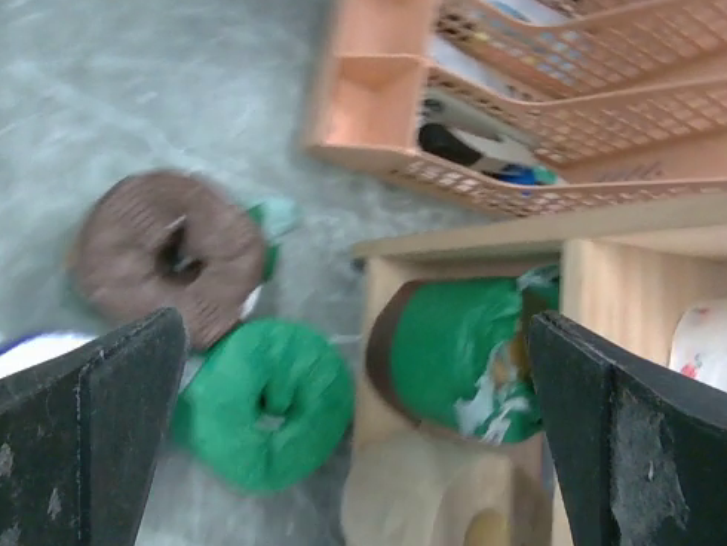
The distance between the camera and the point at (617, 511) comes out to 10.0 centimetres.
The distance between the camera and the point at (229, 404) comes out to 36.9 centimetres.
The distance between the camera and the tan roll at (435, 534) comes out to 36.8 centimetres.
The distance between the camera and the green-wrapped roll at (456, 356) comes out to 37.6 centimetres.
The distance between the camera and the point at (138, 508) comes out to 12.1 centimetres.
